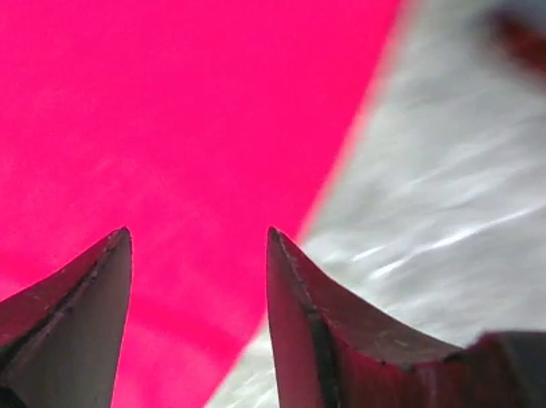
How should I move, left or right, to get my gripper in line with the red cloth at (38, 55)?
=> left
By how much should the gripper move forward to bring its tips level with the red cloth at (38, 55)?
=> 12.3 centimetres
